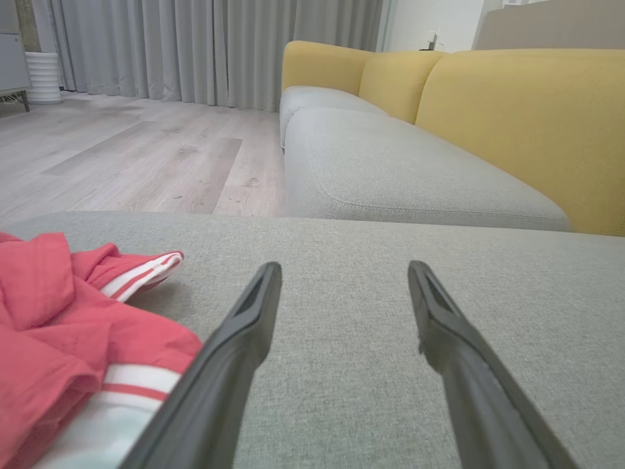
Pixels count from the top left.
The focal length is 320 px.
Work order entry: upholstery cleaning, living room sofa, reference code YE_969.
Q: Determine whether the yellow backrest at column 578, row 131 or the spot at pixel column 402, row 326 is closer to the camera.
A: spot at pixel column 402, row 326
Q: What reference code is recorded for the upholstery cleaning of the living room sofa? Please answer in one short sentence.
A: The recorded reference code is YE_969.
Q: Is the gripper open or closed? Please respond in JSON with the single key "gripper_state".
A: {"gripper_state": "open"}
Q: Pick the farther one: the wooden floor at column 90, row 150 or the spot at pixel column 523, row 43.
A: wooden floor at column 90, row 150
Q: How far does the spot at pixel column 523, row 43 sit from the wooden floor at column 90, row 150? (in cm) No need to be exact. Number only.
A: 206
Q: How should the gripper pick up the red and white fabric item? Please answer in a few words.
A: Pinch a raised fold gently.
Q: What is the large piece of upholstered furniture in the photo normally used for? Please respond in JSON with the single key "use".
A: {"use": "sitting or lounging"}
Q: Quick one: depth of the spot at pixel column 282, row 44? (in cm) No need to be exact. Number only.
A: 316
